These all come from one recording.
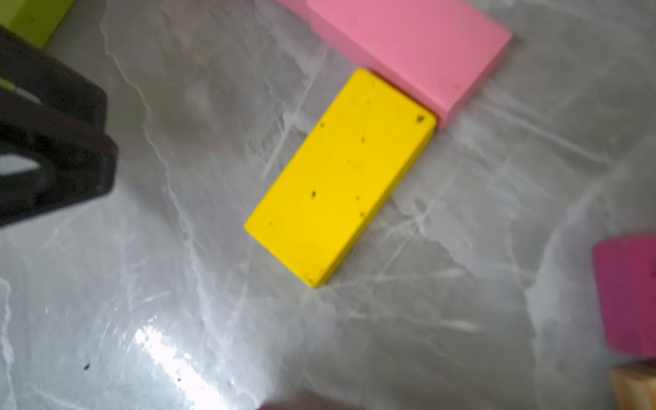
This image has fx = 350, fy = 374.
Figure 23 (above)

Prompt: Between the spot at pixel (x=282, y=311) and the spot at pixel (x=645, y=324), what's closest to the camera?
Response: I'd say the spot at pixel (x=645, y=324).

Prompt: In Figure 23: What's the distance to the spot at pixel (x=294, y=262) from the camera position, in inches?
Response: It's 4.1 inches away.

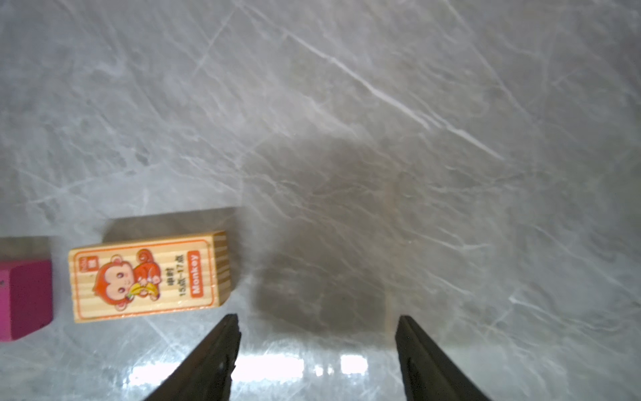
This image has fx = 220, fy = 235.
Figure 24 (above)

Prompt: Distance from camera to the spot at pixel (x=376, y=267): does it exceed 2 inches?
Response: Yes

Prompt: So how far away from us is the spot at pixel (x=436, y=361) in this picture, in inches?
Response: It's roughly 2.7 inches from the lens.

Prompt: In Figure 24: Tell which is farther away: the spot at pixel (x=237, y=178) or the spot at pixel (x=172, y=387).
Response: The spot at pixel (x=237, y=178) lies farther out.

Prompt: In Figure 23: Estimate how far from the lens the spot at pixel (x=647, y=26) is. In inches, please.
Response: The spot at pixel (x=647, y=26) sits about 4.7 inches away.

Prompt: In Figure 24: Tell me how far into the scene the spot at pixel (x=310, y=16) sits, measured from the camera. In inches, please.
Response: Depth: 4.4 inches.

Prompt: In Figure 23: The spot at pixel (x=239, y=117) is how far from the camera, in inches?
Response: 5.3 inches.

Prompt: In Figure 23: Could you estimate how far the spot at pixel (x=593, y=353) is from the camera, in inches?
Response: Looks like 4.0 inches.

